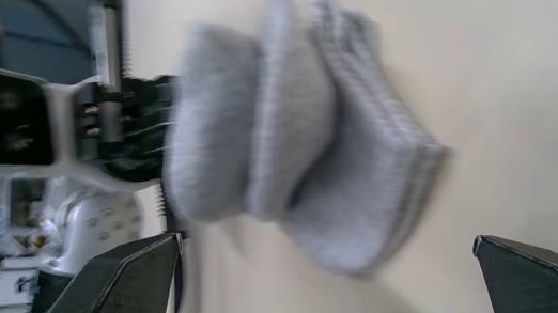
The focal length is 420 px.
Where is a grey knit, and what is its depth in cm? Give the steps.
Pixel: (210, 136)
Opposite edges: (200, 220), (221, 27)
Size in the image = √((221 − 200)² + (220 − 27)²) = 194 px
True size ≈ 6.7 cm
Distance from the camera = focal length × true size ÷ size in the image = 420 × 6.7 ÷ 194 = 14.5 cm
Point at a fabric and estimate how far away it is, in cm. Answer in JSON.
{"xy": [278, 136], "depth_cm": 13.6}
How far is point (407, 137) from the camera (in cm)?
12.9
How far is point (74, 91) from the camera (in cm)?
20.5
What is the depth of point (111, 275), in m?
0.069
